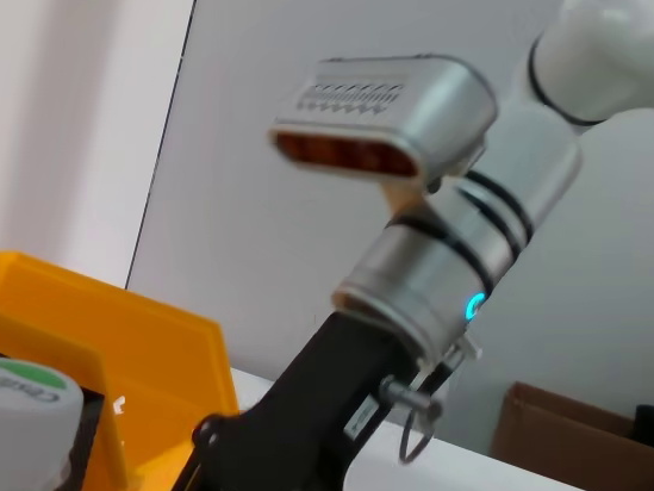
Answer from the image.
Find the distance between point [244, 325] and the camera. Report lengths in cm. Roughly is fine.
86 cm.

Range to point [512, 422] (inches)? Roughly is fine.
98 in from the camera.

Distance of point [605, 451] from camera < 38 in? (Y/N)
N.

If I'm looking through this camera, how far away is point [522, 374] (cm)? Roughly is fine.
That's 271 cm.

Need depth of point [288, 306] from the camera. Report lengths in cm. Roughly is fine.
Roughly 85 cm from the viewpoint.

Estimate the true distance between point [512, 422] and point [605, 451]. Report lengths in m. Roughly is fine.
Close to 0.30 m.

